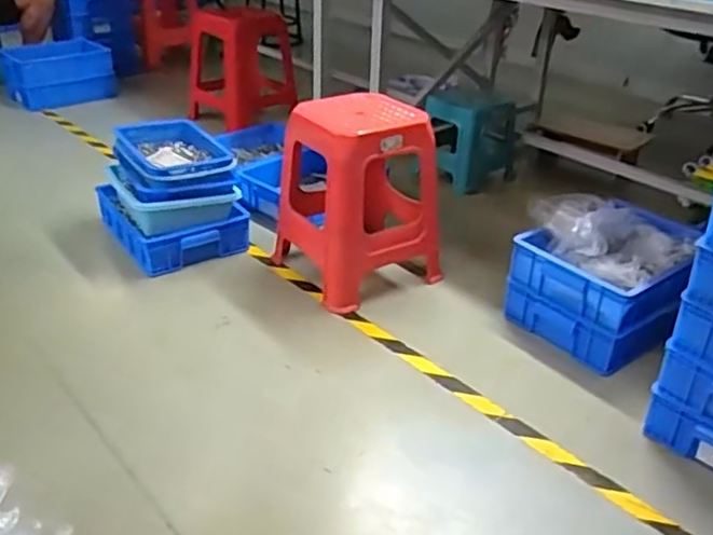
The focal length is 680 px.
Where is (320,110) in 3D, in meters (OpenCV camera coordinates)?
(-0.085, -0.374, 1.624)

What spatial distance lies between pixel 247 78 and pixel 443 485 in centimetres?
192.2

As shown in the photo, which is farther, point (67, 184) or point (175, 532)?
point (67, 184)

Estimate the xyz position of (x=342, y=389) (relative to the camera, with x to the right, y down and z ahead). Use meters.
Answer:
(-0.028, 0.248, 1.379)

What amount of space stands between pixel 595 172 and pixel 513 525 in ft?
5.142

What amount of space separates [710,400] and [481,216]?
4.995 ft

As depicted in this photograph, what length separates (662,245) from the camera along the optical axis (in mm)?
1518

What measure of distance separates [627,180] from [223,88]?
5.055 ft

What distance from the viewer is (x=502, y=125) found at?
2.264 metres

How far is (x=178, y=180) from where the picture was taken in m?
1.718

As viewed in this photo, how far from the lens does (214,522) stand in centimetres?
113.2

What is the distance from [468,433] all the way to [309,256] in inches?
26.73

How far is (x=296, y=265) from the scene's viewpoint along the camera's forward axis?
70.28 inches

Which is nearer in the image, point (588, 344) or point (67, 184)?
point (588, 344)

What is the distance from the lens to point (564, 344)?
4.868ft

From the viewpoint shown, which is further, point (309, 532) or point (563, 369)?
point (563, 369)

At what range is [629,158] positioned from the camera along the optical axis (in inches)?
89.53

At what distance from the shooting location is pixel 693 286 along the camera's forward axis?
1.124m

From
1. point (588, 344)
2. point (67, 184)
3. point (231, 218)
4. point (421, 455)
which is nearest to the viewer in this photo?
point (421, 455)

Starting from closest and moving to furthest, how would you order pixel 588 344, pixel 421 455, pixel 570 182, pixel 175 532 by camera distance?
pixel 175 532 < pixel 421 455 < pixel 588 344 < pixel 570 182

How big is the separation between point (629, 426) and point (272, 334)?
76.5 centimetres

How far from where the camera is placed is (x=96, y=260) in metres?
1.900

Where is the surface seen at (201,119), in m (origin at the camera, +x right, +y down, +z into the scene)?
(-0.634, -0.605, 2.778)
